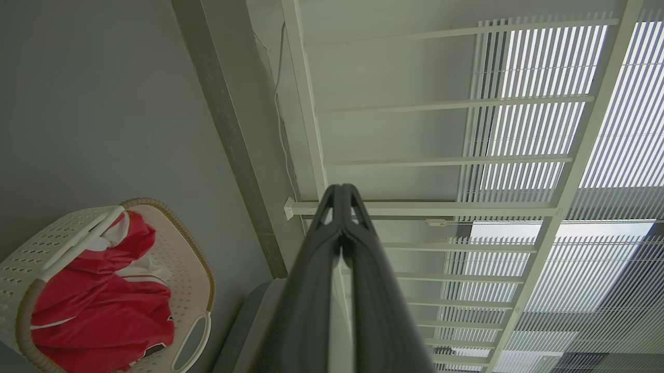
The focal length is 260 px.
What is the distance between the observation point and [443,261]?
3.685 ft

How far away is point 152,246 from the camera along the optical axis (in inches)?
17.68

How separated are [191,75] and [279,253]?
0.67 meters

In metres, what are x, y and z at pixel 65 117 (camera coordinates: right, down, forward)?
(-0.410, -0.091, 0.363)

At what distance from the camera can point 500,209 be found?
87.1 centimetres

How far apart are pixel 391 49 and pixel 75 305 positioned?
979 mm

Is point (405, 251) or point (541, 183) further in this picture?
point (405, 251)

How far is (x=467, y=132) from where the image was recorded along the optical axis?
81.7 centimetres

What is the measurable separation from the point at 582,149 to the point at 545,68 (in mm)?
262

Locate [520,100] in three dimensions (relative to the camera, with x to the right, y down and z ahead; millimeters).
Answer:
(561, -229, 727)

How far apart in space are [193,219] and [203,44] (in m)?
0.43

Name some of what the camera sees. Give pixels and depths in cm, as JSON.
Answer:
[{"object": "basket", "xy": [194, 269], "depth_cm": 47.5}]

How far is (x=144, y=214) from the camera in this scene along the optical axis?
387 mm

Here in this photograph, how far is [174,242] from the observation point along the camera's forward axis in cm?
43.7

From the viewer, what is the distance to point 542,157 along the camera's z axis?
30.35 inches

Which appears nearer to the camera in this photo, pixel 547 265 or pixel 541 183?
pixel 541 183

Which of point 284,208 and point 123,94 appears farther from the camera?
point 284,208

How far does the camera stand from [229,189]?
77.2 centimetres
